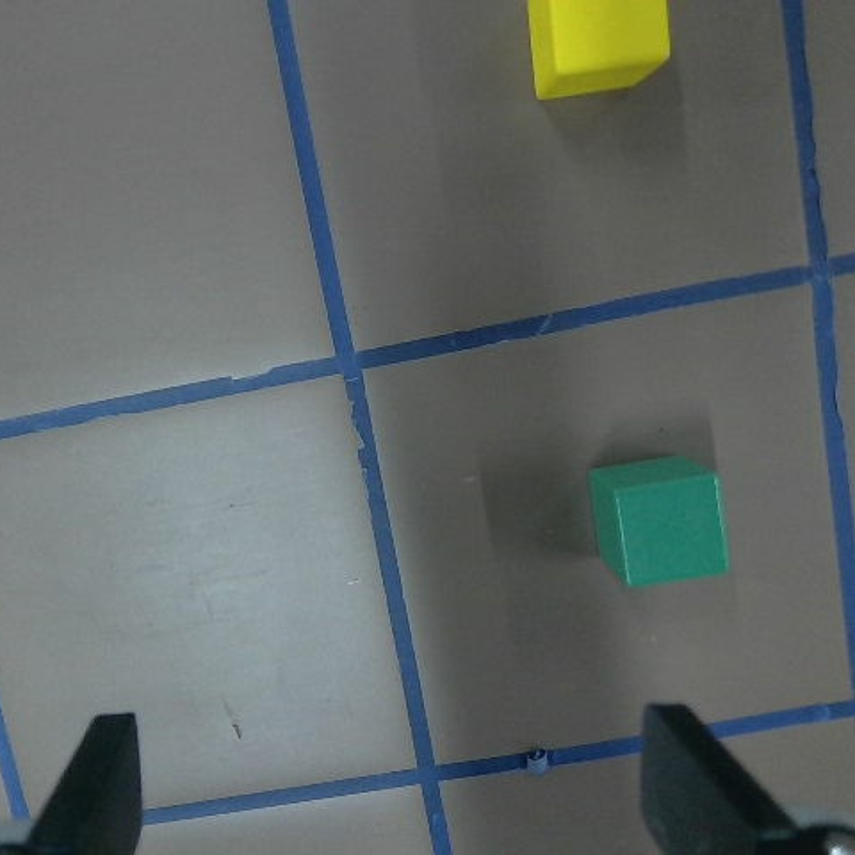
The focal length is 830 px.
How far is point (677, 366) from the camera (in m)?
0.425
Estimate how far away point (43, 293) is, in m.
0.437
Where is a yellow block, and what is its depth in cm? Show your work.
Position in the image: (594, 45)
Edge pixels: (533, 49), (668, 49)
Apparent span = 668 - 533 = 135 px
True span ~ 5.9 cm
Depth = focal length * true span / apparent span = 830 * 5.9 / 135 = 36.3 cm
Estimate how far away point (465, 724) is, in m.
0.462
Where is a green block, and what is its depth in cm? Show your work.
Position in the image: (658, 508)
Edge pixels: (595, 529), (722, 511)
Apparent span = sqrt((722 - 595)**2 + (529 - 511)**2) = 128 px
True span ~ 6.1 cm
Depth = focal length * true span / apparent span = 830 * 6.1 / 128 = 39.6 cm
